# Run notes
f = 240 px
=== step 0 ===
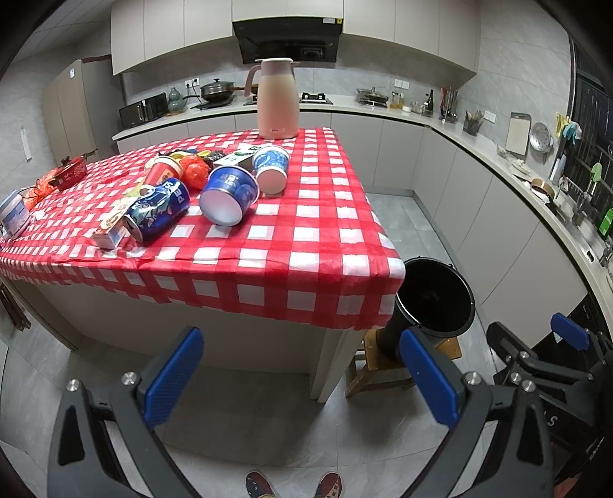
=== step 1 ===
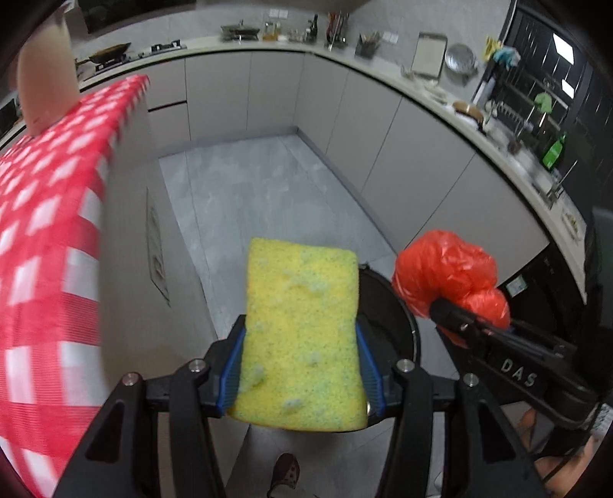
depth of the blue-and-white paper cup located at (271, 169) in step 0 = 0.363 metres
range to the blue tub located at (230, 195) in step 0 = 0.288 metres
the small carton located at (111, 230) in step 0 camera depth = 0.291 metres
